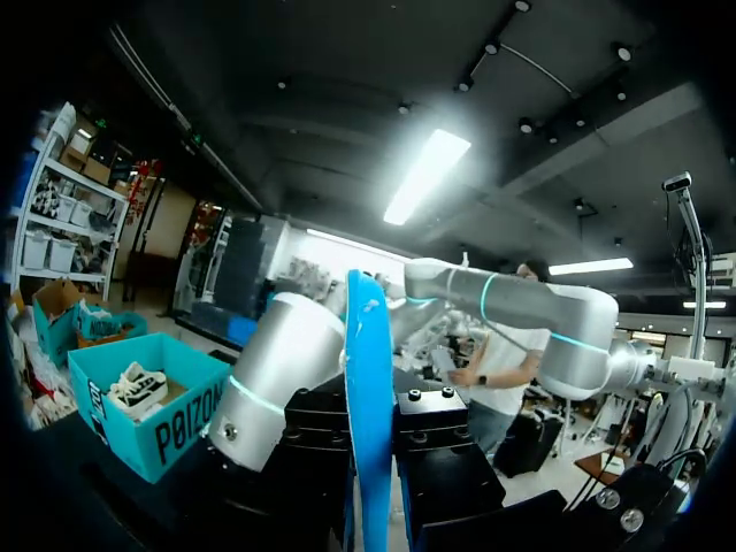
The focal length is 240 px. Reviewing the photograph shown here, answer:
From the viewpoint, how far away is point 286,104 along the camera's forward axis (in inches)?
76.67

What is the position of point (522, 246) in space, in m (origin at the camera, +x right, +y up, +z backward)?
(2.395, 0.571, -3.382)

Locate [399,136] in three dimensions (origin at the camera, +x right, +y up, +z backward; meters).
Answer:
(0.255, 1.472, -2.133)

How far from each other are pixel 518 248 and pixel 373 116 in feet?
9.967

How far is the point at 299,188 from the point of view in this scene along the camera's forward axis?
375.2 cm

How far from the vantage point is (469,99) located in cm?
144.0

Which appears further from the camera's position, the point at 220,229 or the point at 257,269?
the point at 220,229

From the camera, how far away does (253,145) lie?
111.49 inches

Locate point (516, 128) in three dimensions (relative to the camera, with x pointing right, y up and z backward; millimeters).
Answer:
(1222, 1319, -1507)

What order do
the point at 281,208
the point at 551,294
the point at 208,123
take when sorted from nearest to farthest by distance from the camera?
the point at 551,294, the point at 208,123, the point at 281,208

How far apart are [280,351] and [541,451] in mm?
2124

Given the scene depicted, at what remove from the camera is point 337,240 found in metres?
4.398

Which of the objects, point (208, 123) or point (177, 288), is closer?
point (208, 123)

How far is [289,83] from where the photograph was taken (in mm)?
1660

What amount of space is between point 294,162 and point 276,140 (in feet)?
1.571

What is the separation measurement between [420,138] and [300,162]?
5.950 ft

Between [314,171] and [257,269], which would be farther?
[314,171]

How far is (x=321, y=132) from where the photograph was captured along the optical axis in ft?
7.699

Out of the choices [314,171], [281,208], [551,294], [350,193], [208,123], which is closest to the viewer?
[551,294]

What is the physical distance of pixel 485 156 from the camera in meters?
2.007

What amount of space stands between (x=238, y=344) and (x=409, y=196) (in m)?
1.976

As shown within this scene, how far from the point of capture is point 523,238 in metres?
3.134

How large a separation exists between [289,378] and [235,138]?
3478 millimetres
